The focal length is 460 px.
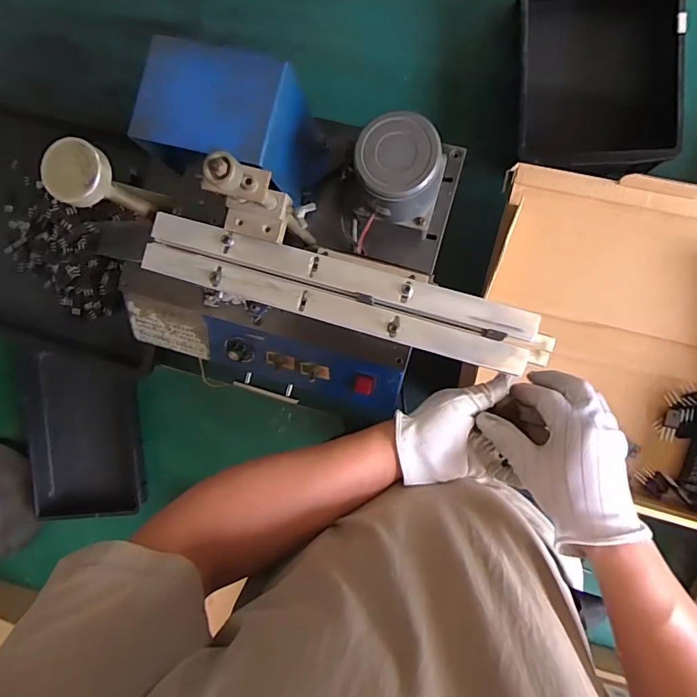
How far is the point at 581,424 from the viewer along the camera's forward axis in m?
0.370

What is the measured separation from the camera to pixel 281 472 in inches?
15.98

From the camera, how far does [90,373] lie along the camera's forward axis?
5.025 feet

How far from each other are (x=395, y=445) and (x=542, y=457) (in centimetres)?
12.4

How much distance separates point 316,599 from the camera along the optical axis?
0.943ft

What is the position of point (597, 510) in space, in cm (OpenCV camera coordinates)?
(18.9, 12.2, 35.1)

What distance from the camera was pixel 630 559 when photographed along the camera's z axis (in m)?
0.341

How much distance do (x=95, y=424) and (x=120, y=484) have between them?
221 mm

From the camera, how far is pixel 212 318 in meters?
0.563

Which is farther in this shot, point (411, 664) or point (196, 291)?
point (196, 291)

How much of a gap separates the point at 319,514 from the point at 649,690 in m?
0.283

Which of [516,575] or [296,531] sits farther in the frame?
[296,531]

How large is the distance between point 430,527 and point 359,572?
81 millimetres

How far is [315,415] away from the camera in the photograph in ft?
4.967

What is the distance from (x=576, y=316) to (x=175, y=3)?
0.801 metres

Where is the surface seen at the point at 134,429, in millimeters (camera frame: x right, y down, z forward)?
(-673, 255, 1462)

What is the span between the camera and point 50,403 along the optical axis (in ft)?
5.060

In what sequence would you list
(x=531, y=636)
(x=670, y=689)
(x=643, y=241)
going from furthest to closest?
(x=643, y=241) > (x=670, y=689) > (x=531, y=636)

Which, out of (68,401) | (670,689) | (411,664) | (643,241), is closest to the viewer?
(411,664)

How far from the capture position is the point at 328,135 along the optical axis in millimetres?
534

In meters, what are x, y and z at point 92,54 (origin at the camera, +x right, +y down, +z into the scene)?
(-0.447, -0.513, 0.811)

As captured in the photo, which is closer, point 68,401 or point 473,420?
point 473,420

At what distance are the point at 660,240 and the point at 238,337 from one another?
1.699ft
